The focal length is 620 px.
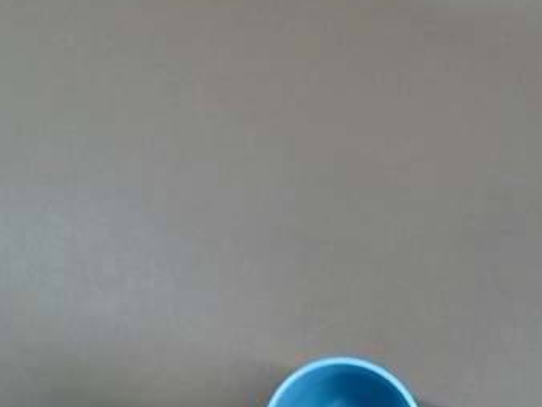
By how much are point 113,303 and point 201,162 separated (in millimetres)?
118

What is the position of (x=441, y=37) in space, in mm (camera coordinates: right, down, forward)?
(126, -121, 453)

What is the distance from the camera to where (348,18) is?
0.474m

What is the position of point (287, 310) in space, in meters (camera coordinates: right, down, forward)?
(0.012, 0.072, 0.413)

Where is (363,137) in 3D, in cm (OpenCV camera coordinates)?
(6.6, -4.7, 44.1)

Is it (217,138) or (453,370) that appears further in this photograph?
(217,138)

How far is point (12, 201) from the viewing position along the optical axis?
482 millimetres

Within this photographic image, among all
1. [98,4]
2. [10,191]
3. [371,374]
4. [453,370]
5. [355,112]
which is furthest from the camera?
[98,4]

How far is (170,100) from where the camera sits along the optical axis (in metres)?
0.482

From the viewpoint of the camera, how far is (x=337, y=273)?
413 millimetres

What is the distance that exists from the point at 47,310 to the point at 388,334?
0.240 m

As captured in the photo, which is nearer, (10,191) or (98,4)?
(10,191)

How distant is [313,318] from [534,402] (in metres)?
0.149

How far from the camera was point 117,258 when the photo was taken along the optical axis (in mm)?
450

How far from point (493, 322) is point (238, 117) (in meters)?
0.232

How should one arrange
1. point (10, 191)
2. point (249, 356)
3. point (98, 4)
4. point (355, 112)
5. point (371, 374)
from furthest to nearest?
point (98, 4)
point (10, 191)
point (355, 112)
point (249, 356)
point (371, 374)

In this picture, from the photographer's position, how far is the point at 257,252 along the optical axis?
43.0 cm

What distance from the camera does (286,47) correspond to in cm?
47.7

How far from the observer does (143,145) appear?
0.475 metres

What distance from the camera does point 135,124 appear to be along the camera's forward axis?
0.482 metres

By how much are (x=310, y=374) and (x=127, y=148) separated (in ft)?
0.813

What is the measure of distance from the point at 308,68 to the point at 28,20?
241mm

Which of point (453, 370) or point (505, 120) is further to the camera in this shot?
point (505, 120)
